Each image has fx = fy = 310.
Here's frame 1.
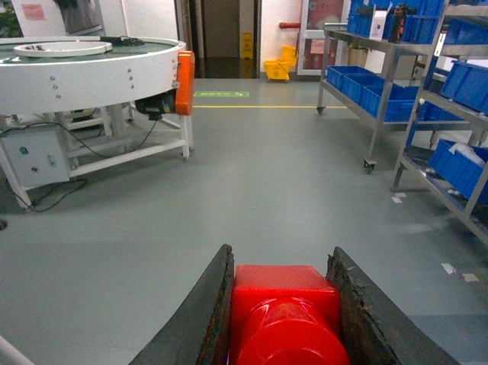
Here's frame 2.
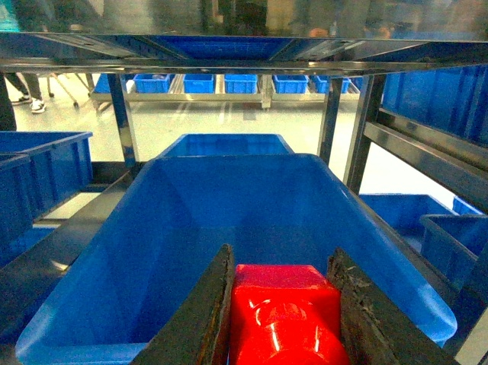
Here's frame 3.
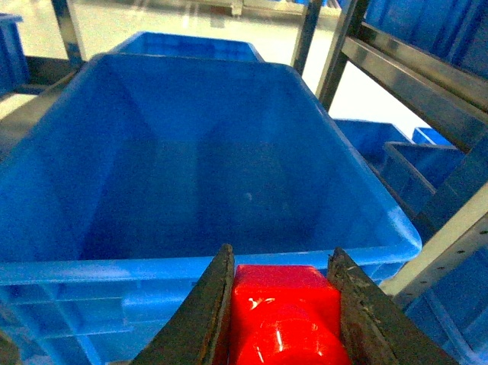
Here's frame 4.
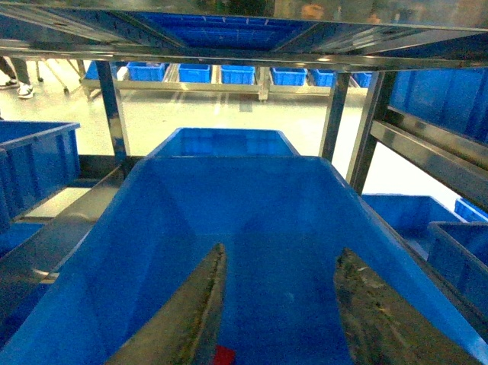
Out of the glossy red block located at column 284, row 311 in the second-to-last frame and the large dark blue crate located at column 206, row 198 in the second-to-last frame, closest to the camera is the glossy red block.
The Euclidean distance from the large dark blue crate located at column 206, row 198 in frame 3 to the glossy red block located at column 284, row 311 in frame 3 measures 0.43 m.
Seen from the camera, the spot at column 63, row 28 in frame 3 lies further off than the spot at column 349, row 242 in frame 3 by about 0.53 m.
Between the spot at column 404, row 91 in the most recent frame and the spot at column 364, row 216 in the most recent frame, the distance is 0.63 m.
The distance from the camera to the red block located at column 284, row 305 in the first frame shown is 0.08 m.
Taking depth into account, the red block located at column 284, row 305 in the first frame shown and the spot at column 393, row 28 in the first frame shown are 2.50 m apart.
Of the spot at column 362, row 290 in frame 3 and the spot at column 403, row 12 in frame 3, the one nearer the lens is the spot at column 362, row 290 in frame 3.
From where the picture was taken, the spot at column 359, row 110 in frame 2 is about 0.95 m away.
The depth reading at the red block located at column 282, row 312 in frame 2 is 0.08 m.
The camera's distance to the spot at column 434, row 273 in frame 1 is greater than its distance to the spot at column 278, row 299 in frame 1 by 1.41 m.
